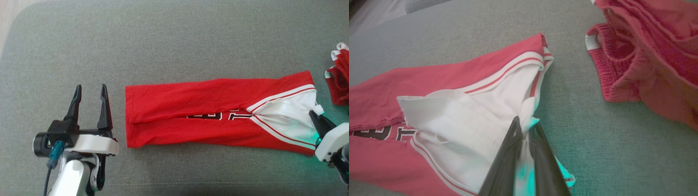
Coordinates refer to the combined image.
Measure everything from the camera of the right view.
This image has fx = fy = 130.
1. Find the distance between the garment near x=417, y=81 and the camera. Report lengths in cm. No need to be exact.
18 cm
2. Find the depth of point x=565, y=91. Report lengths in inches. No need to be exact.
6 in
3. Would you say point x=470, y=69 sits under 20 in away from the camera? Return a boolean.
true
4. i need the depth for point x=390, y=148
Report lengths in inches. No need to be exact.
6 in
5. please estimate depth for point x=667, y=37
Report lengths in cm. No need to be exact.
7 cm
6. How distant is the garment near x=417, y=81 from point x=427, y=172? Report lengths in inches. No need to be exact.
5 in
